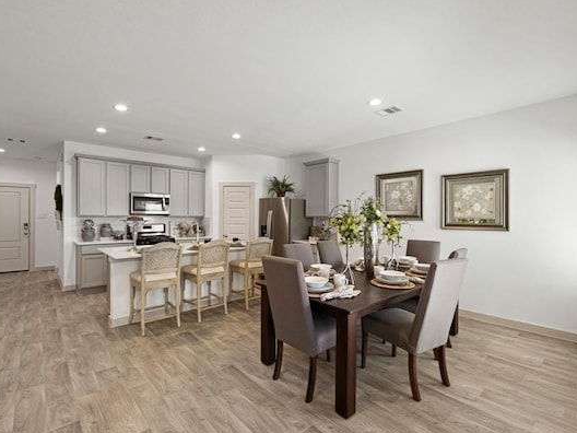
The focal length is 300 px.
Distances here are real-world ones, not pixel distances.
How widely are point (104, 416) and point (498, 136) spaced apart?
4744 mm

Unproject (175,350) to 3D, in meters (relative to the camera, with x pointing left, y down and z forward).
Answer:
(1.10, 1.30, 2.97)

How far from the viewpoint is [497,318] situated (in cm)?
377

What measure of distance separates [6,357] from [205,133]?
3.48m

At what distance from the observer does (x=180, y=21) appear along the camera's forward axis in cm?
197

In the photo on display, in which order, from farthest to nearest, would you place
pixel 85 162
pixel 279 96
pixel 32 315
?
pixel 85 162, pixel 32 315, pixel 279 96

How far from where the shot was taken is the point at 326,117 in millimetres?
3956

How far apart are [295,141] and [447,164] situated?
2.37 m

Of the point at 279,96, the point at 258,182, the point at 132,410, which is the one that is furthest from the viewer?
the point at 258,182

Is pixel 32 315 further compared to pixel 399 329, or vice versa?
pixel 32 315

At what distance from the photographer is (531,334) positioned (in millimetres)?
3470

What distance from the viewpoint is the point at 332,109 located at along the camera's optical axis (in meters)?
3.67

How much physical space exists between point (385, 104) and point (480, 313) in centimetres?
286

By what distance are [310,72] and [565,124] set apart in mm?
2849

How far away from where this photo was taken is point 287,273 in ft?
6.99

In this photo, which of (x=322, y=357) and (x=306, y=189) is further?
(x=306, y=189)

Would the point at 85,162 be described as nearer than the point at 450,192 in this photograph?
No

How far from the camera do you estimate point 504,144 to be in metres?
3.70

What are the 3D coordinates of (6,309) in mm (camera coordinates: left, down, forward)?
(3861, 1275, 4128)

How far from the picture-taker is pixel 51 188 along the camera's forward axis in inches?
282

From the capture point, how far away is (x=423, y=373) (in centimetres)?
257

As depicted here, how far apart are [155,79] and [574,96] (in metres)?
4.27

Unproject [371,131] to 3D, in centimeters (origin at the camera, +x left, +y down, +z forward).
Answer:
(-125, -128, 461)
